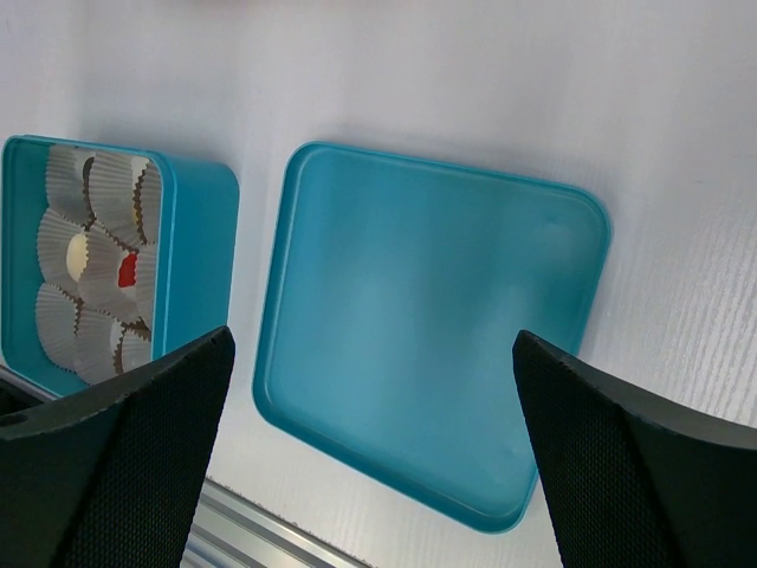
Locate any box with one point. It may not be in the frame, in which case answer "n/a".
(x=194, y=237)
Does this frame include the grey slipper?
no
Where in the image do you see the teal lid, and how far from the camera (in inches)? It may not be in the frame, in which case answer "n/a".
(x=426, y=343), 10.3 inches
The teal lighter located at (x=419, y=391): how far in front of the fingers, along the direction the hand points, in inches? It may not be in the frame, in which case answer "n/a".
n/a
